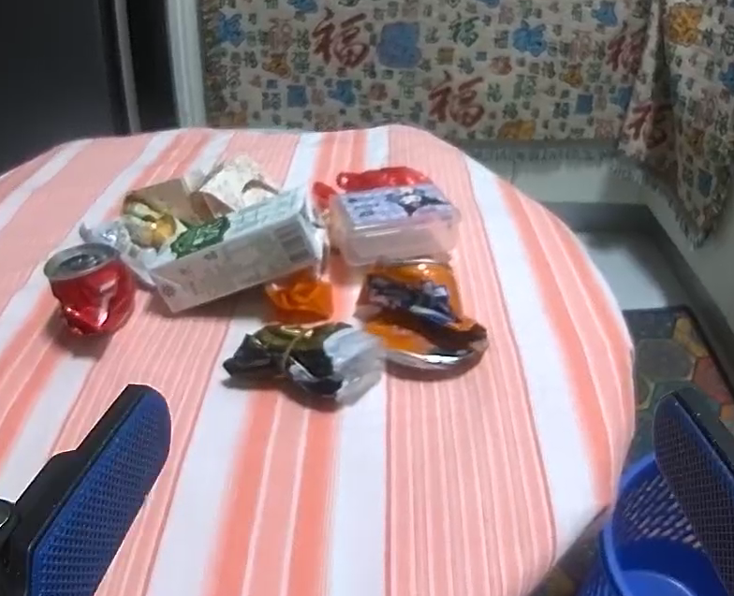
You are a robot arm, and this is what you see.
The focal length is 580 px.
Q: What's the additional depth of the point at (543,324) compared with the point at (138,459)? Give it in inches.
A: 11.2 inches
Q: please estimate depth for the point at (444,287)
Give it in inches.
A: 14.0 inches
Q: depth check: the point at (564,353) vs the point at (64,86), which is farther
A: the point at (64,86)
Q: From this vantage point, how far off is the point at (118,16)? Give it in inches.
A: 40.1 inches
